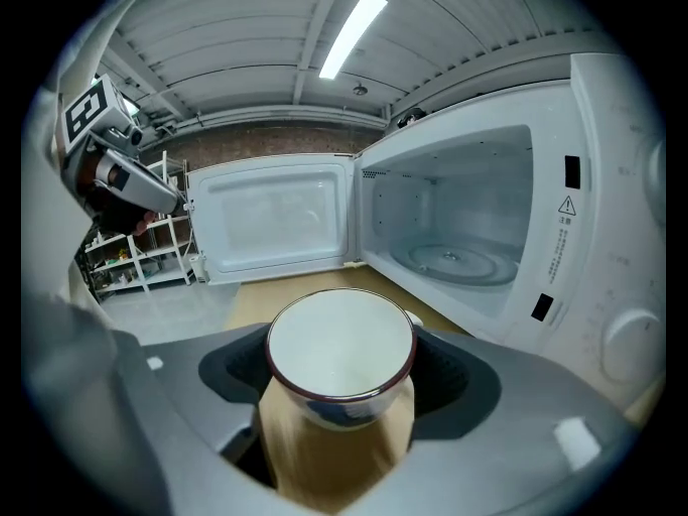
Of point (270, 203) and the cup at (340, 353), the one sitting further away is point (270, 203).
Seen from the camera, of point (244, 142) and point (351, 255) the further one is point (244, 142).
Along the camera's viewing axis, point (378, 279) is 28.7 centimeters out.
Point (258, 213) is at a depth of 26.9 centimeters.
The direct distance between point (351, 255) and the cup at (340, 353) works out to 28.1 centimeters.
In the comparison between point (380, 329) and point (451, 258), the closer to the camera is point (380, 329).
